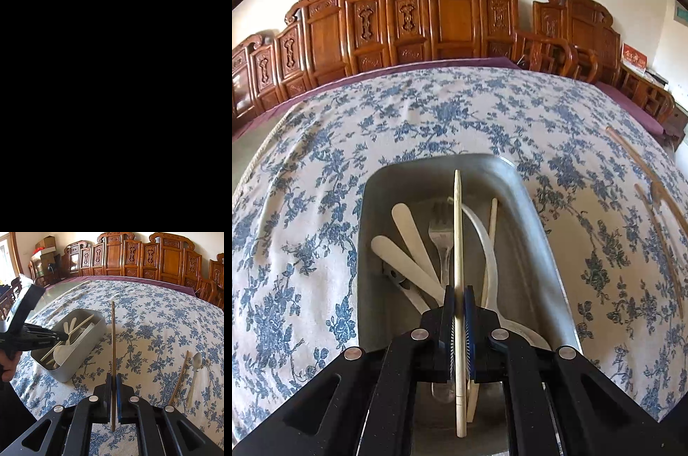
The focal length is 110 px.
farther from viewpoint the blue-flowered cloth near column 160, row 321 vs the box near column 85, row 352	the blue-flowered cloth
the loose chopstick near column 180, row 376 depth from viewpoint	8.3 in
the spot at pixel column 43, row 326 camera depth	15.8 in
farther from camera (the metal spoon near column 195, row 367 vs the spot at pixel column 135, row 303)	the spot at pixel column 135, row 303
